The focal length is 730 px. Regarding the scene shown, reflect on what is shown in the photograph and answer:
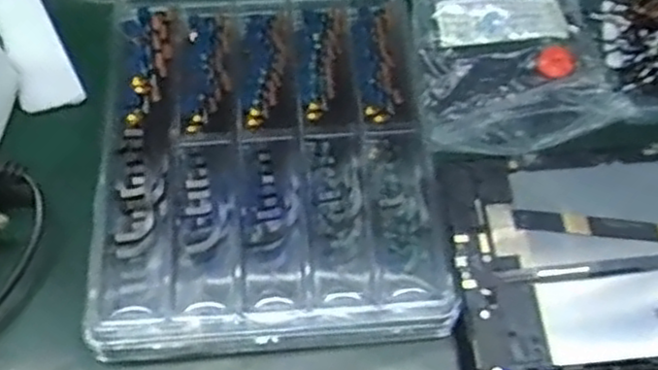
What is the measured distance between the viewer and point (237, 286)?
0.456 meters

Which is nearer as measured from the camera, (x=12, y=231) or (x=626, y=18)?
(x=12, y=231)

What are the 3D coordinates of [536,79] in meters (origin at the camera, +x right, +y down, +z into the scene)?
(0.153, -0.078, 0.537)

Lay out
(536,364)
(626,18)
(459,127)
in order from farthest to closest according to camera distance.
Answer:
(626,18), (459,127), (536,364)

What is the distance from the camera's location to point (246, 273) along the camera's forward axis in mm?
459

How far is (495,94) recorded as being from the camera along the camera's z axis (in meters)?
0.534

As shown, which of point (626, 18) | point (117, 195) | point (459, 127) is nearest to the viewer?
point (117, 195)

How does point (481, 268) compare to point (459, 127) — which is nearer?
point (481, 268)

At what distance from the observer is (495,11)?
1.816 ft

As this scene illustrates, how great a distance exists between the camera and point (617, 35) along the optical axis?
0.576 m

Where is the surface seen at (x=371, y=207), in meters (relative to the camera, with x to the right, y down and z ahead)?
(0.028, 0.015, 0.482)

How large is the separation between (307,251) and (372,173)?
71mm

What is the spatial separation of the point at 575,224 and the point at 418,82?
0.510 ft

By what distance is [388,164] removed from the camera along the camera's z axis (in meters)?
0.496

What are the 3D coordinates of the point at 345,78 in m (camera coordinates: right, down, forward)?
(0.012, -0.077, 0.530)

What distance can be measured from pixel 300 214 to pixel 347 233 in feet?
0.110

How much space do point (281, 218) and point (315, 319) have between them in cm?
7.0

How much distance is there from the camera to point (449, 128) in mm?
524

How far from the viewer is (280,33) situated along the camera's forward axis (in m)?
0.555

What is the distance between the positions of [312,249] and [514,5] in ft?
0.839

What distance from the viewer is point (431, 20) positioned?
56.1 centimetres

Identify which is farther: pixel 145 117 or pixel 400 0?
pixel 400 0

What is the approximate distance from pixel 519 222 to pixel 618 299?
75 mm
